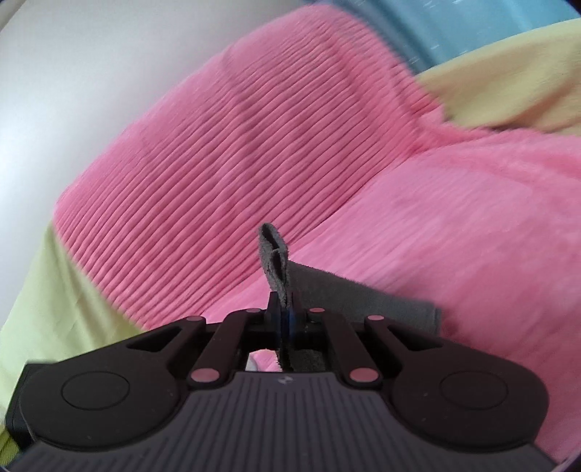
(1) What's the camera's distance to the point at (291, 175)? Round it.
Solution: About 52 cm
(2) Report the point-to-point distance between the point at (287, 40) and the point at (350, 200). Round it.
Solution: About 38 cm
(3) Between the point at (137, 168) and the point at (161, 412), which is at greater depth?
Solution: The point at (137, 168)
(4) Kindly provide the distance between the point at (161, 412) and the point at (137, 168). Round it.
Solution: About 54 cm
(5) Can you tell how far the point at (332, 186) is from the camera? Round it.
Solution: About 54 cm
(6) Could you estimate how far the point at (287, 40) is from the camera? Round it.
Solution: About 47 cm
